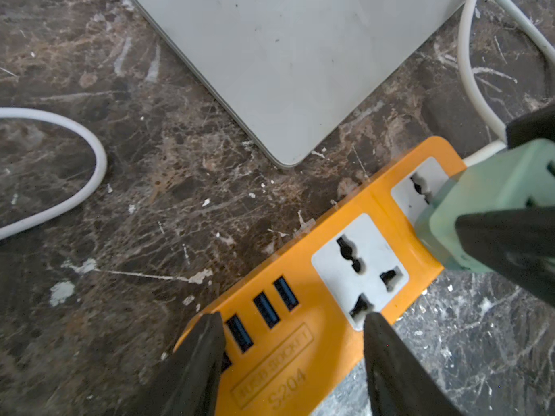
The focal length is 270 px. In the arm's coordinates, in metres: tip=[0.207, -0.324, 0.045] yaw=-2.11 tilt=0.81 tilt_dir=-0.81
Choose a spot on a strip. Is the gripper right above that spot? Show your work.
Strip: at (283, 356)
Going straight down, the gripper lands at: (284, 324)
Error right in the picture ~ 0.000 m
Error up in the picture ~ -0.009 m
Picture right, in the arm's axes = (cos(yaw), sin(yaw)) = (cos(-2.11), sin(-2.11)) = (-0.513, -0.858)
Picture up, in the arm's axes = (-sin(yaw), cos(yaw)) = (0.858, -0.513)
Move = error right * picture right + error up * picture up = 0.000 * (-0.513, -0.858) + (-0.009) * (0.858, -0.513) = (-0.008, 0.005) m
New position = tip + move = (0.207, -0.324) + (-0.008, 0.005) = (0.199, -0.319) m
Distance to move = sqrt((-0.008)**2 + 0.005**2) = 0.009 m
Lined up (within 0.02 m)? 0.009 < 0.02, so yes
